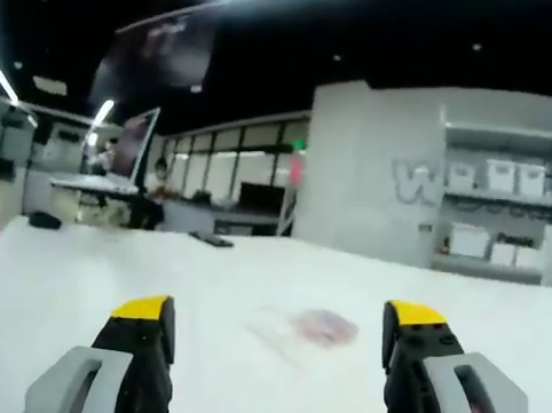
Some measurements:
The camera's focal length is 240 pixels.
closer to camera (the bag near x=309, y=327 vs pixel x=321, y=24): the bag near x=309, y=327
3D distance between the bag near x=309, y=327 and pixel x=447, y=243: 90 inches
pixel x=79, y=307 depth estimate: 8 inches
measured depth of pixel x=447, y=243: 76 inches
